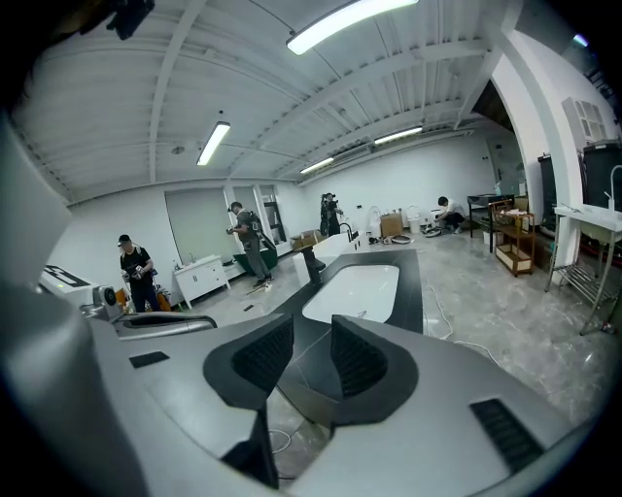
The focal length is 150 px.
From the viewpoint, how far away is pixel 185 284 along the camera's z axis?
7.668 ft

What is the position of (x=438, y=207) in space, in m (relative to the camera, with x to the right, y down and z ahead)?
(3.558, -1.057, 3.356)

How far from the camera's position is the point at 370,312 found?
0.42 metres

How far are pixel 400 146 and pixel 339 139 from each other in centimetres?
179.9

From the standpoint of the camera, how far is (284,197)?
5.38m

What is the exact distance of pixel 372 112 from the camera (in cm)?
227.4

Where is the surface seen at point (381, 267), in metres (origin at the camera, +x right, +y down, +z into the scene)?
(0.338, 0.113, 0.684)

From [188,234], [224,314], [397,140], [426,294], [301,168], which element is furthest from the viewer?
[301,168]

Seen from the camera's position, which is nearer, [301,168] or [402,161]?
[402,161]

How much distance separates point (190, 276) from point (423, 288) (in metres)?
3.90

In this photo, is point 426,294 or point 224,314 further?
point 224,314

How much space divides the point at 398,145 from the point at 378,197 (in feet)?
5.56

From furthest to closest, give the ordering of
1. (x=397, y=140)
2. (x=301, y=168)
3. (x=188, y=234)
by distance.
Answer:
1. (x=301, y=168)
2. (x=397, y=140)
3. (x=188, y=234)

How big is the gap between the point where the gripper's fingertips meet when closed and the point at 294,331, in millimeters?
353

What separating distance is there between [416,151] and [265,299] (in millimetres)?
5233

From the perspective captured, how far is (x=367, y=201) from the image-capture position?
15.090 feet

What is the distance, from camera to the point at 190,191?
297.0 cm

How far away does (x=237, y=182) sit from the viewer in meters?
3.98

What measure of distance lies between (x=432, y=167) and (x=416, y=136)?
980mm

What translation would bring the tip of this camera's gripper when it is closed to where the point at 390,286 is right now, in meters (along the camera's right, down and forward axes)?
(0.299, 0.108, 0.403)

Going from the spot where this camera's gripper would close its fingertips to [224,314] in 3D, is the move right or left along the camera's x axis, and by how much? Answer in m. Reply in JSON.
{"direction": "left", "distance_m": 1.381}

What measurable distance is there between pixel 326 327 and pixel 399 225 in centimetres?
420.0

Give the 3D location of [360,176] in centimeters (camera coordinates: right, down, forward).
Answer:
(155.7, -226.6, 449.4)

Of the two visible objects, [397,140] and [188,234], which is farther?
[397,140]

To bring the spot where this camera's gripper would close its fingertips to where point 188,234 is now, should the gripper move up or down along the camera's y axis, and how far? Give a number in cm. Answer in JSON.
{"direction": "up", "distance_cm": 29.5}

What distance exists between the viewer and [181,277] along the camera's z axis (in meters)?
2.29

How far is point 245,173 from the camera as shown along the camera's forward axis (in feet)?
12.98
